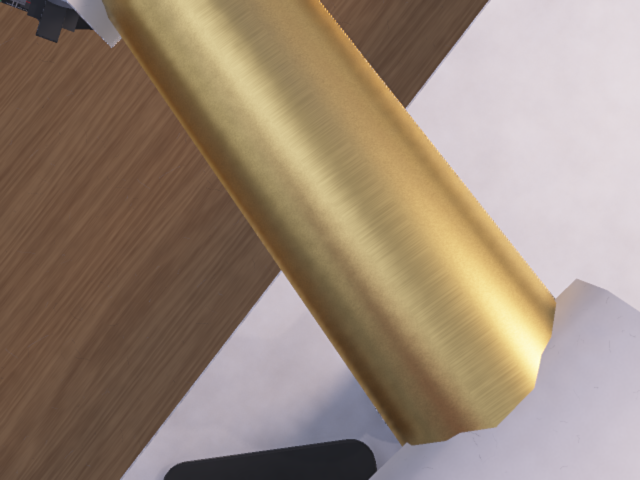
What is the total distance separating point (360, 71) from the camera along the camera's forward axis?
32.1 centimetres

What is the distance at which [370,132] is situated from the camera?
0.997ft

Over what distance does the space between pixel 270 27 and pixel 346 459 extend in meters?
0.63

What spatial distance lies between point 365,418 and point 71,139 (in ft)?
3.06

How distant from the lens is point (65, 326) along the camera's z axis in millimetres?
1562

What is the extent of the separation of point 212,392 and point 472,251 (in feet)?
2.09

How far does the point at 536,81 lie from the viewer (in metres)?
0.90

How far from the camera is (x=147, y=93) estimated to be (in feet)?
5.18

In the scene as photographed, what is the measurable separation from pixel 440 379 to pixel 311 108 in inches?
4.12

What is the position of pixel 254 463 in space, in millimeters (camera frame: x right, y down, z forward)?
(-67, 227, 872)

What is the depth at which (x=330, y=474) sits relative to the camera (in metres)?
0.87

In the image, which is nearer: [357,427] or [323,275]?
[323,275]

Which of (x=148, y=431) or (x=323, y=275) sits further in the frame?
(x=148, y=431)

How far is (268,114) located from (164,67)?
0.183 ft

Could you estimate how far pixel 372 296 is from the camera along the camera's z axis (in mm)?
289

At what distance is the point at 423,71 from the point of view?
1.58 m

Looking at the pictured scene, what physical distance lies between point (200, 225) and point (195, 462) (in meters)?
0.75

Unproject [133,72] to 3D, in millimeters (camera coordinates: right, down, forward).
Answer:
(-344, -309, 1582)

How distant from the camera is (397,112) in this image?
0.32m

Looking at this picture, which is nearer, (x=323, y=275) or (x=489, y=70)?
(x=323, y=275)

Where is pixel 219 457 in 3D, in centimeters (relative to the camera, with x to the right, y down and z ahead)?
(-10.3, 22.2, 87.6)

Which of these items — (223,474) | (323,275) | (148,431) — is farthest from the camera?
(148,431)

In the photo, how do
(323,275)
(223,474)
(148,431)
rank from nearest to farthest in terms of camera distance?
(323,275), (223,474), (148,431)
